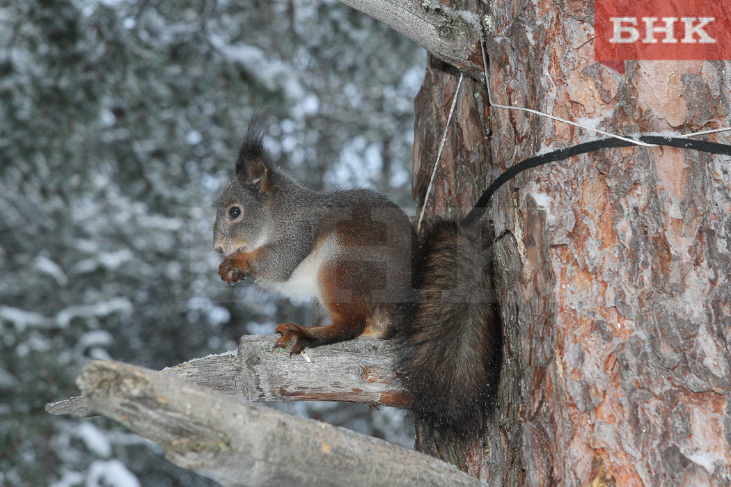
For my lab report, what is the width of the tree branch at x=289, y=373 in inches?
1.6 inches
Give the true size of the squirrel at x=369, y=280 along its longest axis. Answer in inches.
8.3 inches
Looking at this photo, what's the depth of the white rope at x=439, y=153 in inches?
25.5 inches
